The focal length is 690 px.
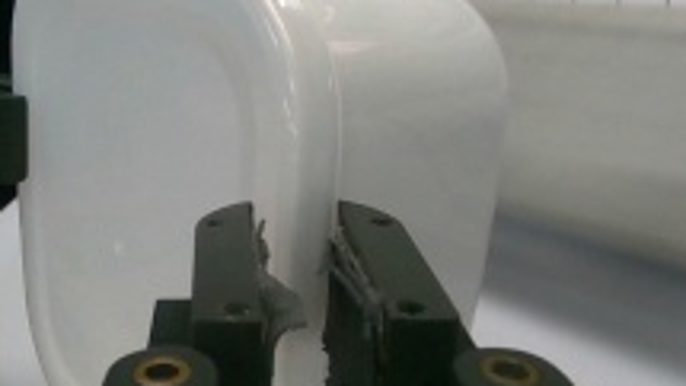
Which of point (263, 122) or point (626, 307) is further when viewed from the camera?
point (626, 307)

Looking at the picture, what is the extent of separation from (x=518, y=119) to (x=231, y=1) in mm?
276

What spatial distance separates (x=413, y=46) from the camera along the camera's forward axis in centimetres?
15.3

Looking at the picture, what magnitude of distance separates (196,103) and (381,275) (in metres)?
0.066

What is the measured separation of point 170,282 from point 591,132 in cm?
25.0

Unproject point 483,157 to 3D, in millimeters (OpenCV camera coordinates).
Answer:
(33, -8, 175)

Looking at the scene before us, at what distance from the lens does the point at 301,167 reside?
106 millimetres

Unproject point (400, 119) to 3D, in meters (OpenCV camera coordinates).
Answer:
(0.011, -0.015, 0.145)

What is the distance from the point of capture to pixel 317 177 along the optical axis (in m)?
0.107

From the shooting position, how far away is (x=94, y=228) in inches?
6.81

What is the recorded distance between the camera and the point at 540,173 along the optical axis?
1.114 feet

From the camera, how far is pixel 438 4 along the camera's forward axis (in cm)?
17.1

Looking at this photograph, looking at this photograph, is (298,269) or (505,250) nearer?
(298,269)

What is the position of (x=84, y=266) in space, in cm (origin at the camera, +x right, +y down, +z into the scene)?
(-7.0, 2.0, 17.8)

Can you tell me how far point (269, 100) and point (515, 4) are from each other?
362 millimetres

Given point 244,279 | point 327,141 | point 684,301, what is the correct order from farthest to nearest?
point 684,301
point 327,141
point 244,279

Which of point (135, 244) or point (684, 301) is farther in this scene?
point (684, 301)

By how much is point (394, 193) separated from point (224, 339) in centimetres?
8.0

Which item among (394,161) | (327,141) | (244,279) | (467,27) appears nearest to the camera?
(244,279)

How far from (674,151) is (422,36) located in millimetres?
209

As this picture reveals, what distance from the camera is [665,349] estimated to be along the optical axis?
10.90 inches

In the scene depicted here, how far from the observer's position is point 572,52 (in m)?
0.392

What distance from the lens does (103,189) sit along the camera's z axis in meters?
0.168
